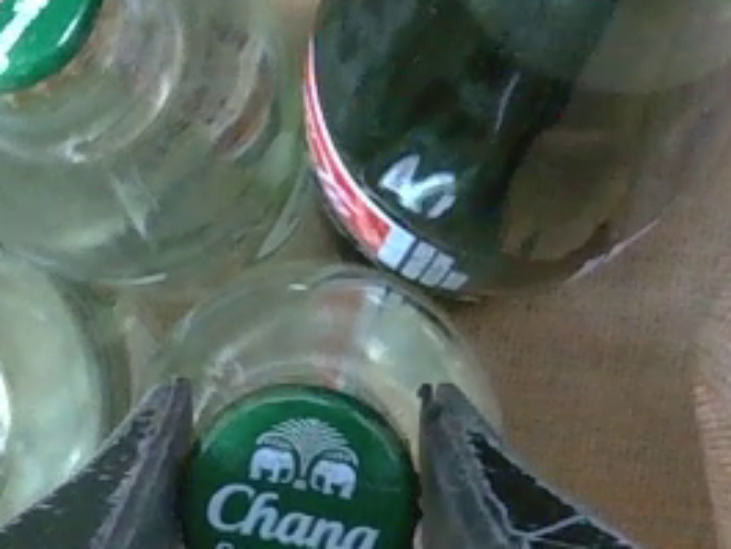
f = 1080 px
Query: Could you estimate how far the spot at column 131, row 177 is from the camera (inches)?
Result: 6.4 inches
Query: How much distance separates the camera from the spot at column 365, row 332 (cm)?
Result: 16.4 centimeters
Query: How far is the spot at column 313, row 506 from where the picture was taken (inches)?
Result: 4.8 inches
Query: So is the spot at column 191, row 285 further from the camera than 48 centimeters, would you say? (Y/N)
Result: N
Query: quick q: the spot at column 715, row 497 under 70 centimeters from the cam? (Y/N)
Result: Y
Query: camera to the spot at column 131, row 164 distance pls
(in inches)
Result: 6.3 inches
